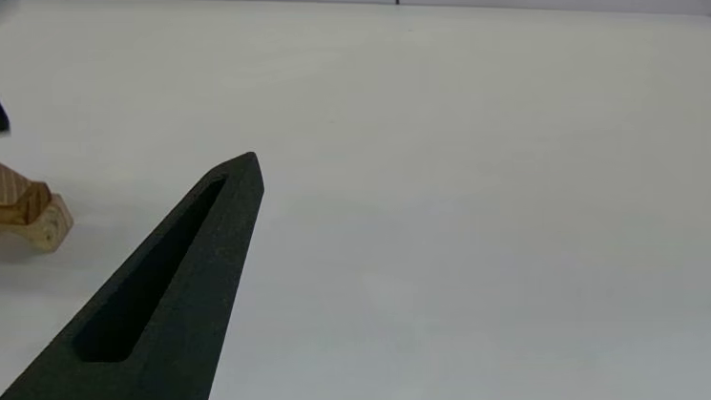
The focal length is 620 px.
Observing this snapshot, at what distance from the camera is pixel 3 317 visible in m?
0.396

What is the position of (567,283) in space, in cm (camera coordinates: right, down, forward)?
(13.3, 5.2, 37.1)

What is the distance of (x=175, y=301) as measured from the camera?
8.8cm

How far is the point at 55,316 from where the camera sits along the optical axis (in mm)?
393

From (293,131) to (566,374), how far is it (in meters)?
0.296

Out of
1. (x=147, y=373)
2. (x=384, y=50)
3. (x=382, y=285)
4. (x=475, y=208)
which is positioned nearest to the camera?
(x=147, y=373)

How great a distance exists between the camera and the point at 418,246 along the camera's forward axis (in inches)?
16.02

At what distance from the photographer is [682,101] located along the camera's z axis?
50.7cm

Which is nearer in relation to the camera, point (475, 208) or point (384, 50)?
point (475, 208)

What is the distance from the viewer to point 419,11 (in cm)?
67.0

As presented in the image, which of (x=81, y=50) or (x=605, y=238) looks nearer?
(x=605, y=238)

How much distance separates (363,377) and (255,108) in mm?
288

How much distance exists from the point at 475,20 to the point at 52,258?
0.452 metres

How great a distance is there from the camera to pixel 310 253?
16.21 inches

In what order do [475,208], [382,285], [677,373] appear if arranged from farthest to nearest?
[475,208], [382,285], [677,373]

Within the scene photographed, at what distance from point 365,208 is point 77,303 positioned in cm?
18.8

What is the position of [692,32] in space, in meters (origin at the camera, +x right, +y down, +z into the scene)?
(0.353, -0.176, 0.601)

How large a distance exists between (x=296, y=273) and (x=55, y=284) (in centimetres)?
14.9

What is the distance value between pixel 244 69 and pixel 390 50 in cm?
14.1

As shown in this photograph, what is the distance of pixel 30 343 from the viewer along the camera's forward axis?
379 millimetres

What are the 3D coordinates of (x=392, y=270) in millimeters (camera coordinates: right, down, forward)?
(25, 45, 393)

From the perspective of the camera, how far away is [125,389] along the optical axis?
0.248ft

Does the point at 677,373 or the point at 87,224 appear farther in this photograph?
the point at 87,224
